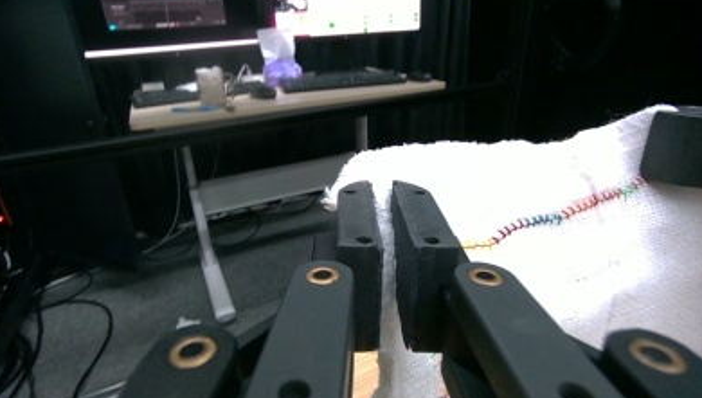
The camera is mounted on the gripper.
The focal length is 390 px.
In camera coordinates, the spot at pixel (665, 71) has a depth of 1.1 m.
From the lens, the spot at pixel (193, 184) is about 1.5 m away.
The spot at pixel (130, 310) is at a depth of 1.4 m.
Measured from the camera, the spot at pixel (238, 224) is 2.0 m away.
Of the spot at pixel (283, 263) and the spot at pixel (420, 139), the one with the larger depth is the spot at pixel (420, 139).
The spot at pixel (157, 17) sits 1.2 m from the camera.
